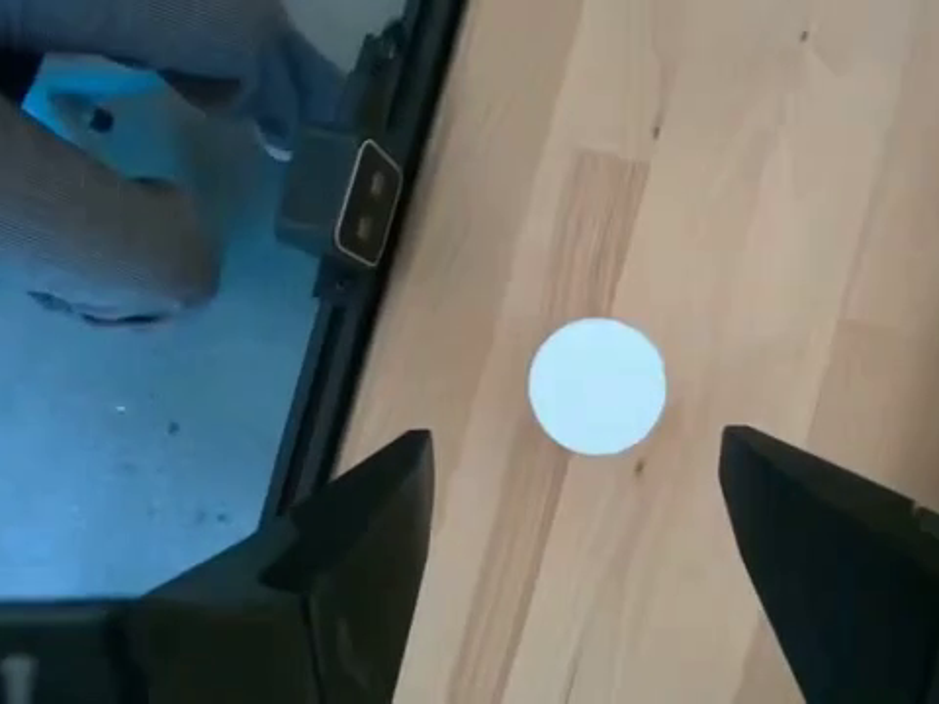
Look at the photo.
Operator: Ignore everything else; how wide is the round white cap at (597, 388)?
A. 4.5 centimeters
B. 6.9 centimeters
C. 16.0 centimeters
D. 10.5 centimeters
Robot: A. 4.5 centimeters
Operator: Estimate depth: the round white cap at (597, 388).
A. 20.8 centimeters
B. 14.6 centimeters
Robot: A. 20.8 centimeters
